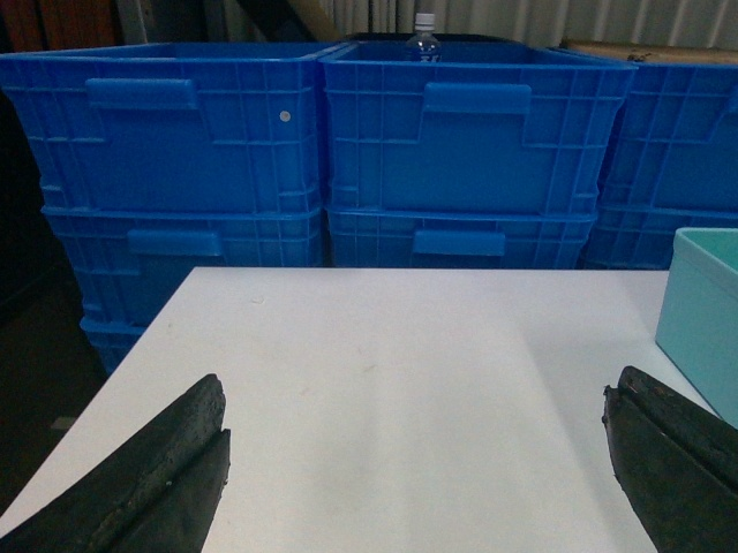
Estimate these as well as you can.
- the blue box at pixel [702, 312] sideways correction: 0.232 metres right
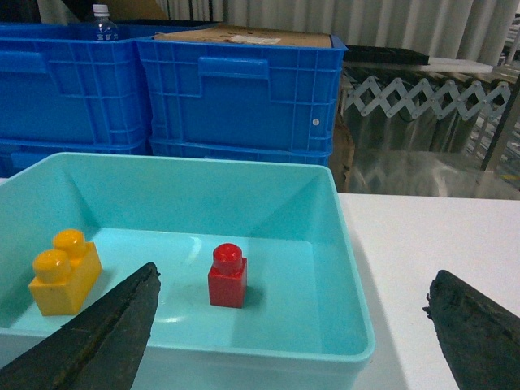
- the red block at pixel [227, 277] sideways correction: 0.046 metres left
